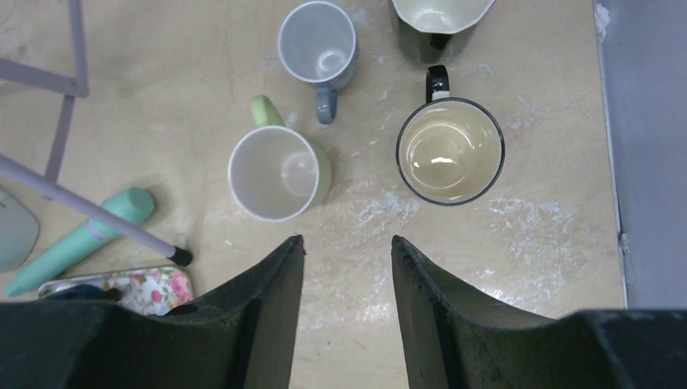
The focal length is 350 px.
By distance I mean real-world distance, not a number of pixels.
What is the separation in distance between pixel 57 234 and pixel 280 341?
49.7 centimetres

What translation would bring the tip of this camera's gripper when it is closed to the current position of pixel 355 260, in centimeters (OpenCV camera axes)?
(0.8, 4.2, 24.7)

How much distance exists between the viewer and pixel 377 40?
0.38 m

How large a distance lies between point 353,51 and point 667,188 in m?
0.31

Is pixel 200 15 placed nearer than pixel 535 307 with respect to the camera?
No

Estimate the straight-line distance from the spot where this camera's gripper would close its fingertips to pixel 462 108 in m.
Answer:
0.21

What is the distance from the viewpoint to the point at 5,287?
0.44 metres

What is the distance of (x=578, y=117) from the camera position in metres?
0.35

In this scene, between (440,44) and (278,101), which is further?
(278,101)

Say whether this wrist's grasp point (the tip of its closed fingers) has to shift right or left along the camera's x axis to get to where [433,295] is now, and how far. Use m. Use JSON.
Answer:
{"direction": "right", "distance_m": 0.022}

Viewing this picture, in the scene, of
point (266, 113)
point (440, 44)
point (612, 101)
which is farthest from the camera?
point (612, 101)

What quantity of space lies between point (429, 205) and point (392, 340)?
0.520 ft

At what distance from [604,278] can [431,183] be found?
0.20 m

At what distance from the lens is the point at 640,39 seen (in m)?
0.33

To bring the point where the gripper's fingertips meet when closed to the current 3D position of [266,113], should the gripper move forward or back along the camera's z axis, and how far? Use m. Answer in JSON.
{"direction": "forward", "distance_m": 0.162}

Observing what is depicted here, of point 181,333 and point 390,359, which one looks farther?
point 390,359

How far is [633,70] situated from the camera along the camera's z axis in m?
0.34

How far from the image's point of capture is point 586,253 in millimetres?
361

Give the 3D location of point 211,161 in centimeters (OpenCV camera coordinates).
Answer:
(-16.3, -4.4, 41.1)

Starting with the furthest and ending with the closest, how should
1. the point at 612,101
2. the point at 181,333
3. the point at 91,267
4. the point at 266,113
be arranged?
the point at 91,267, the point at 612,101, the point at 266,113, the point at 181,333

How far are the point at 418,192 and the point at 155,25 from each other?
36.5 centimetres

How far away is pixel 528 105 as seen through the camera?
35.9cm

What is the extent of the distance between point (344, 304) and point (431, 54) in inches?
10.88

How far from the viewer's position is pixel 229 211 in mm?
412

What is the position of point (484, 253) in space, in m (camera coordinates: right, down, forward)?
(0.143, 0.058, 0.375)

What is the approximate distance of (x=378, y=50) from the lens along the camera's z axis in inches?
14.80

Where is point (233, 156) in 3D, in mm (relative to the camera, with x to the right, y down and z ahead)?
(-99, -37, 300)
